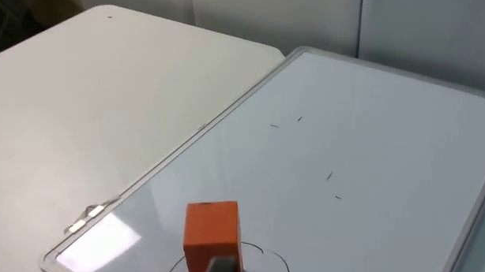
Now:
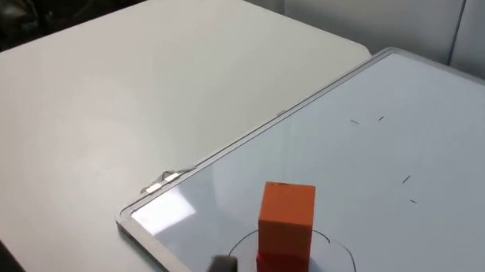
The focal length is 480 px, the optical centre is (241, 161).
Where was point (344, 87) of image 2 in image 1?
[261, 92]
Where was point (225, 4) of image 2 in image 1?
[134, 21]
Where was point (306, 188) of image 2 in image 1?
[228, 204]
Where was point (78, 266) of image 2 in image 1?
out of view
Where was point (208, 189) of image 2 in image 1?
[135, 217]
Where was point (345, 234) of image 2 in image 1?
[277, 241]
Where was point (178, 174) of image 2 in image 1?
[102, 207]
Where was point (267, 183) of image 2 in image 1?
[189, 205]
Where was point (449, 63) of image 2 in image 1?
[357, 55]
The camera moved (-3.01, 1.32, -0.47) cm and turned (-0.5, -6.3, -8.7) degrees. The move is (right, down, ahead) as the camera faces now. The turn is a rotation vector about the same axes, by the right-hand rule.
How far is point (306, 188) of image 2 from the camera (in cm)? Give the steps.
Match in image 1: (228, 204)
Lens distortion: small
Without the rotation = (228, 204) rotated by (0.5, 6.3, 8.7) degrees = (275, 201)
Shift in x = 275 - 306 = -31 px
Pixels from centre = 275 - 241 = 34 px
Depth = (focal length * move right - pixels from centre * move ahead) / shift = (480 * (-3.01) - 34 * (-0.47)) / (-31) = (-1444.8 - (-15.98)) / (-31) = -1428.82 / (-31) = 46.1 cm
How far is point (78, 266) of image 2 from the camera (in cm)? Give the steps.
Match in image 1: out of view, so can't triangulate
Depth by eye ≈ 52.4 cm
